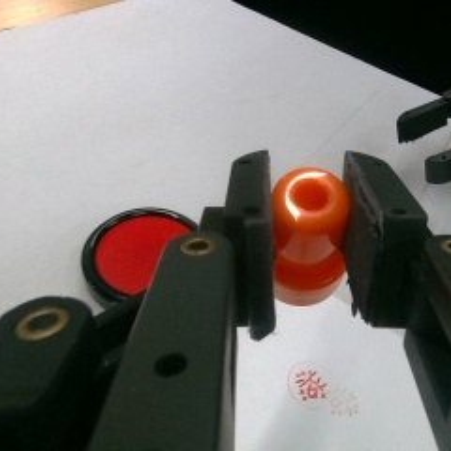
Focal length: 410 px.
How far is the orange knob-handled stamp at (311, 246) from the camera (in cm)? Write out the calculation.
Real span ≈ 3.6 cm
Endpoints: (311, 168), (311, 303)
Apparent span = 303 − 168 = 135 px
Depth = focal length × real span / apparent span = 410 × 3.6 / 135 = 10.9 cm
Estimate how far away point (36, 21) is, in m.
0.42
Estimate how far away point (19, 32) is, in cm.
36.4
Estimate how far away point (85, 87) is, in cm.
33.1
